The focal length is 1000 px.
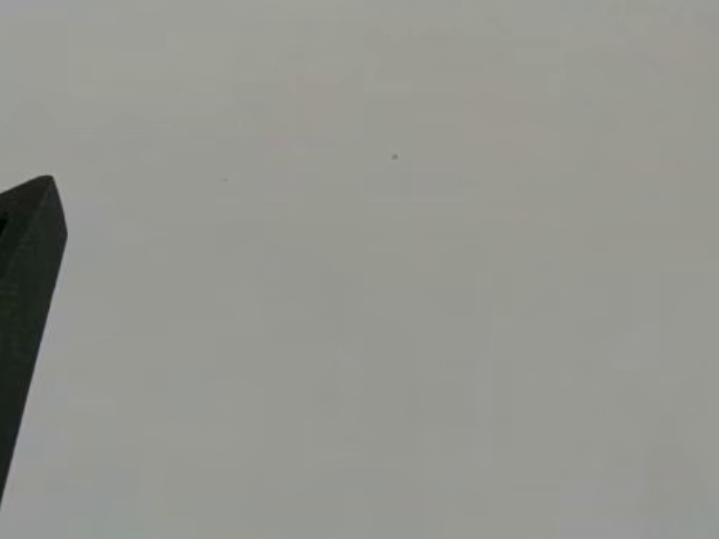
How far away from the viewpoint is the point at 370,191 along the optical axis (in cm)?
43.7

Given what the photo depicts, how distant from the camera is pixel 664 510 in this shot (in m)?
0.335

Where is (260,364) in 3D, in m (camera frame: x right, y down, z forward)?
(-0.036, 0.035, 0.368)

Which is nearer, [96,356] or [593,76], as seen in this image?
[96,356]

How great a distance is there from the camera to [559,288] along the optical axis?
0.403 m

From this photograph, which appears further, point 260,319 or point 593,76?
point 593,76

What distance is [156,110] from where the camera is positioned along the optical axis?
46.9 centimetres

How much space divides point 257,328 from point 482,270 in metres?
0.096

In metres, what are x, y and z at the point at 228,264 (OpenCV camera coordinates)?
(-0.053, -0.002, 0.402)

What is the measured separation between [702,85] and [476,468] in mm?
272

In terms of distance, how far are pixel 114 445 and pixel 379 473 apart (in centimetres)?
9.0

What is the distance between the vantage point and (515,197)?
1.442 feet

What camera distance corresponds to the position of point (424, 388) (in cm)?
36.4

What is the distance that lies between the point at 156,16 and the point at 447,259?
0.225m

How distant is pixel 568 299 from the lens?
39.9 centimetres

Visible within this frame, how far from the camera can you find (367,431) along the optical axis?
350mm

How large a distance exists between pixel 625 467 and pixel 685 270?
0.107 metres

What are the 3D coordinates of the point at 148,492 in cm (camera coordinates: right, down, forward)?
(-6.9, 7.3, 32.8)

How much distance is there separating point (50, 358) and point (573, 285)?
0.206 metres

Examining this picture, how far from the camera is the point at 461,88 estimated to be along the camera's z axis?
0.495m
